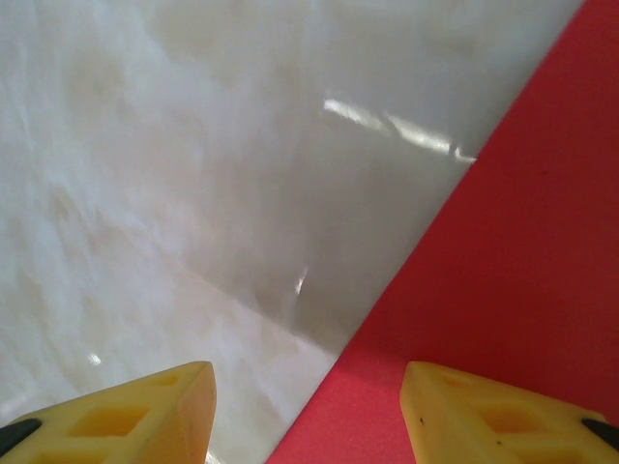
* **required TCP move to reach the thin bright red paper sheet near [522, 243]:** 41 mm right, 39 mm up, 3 mm back
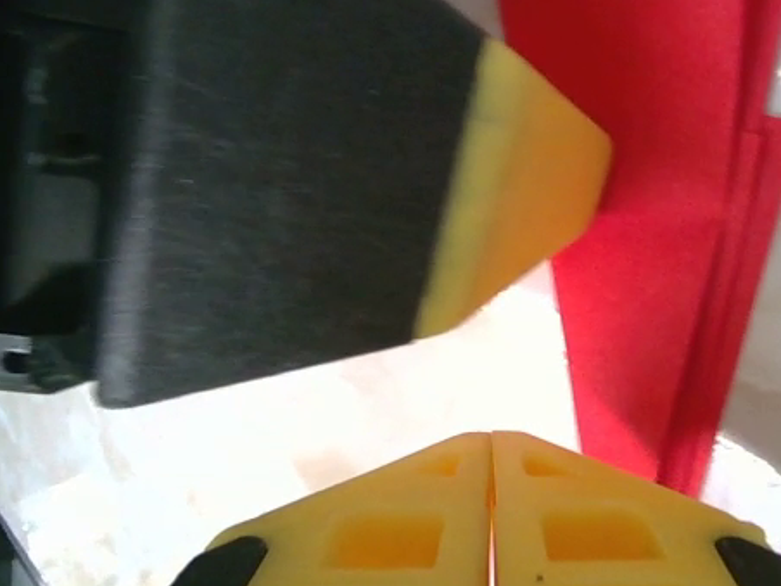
* **required TCP move to reach the layered red paper near [647, 95]:** 22 mm right, 44 mm up, 29 mm forward
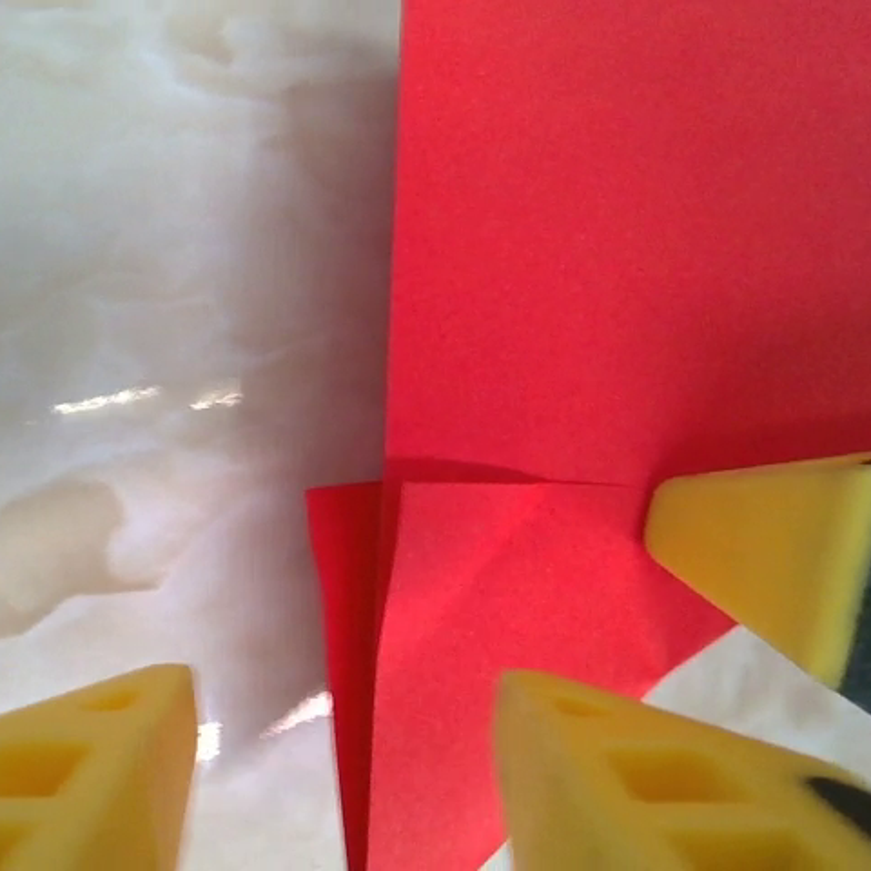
* **required TCP move to reach the paper near [626, 236]:** 53 mm right, 48 mm up, 69 mm forward
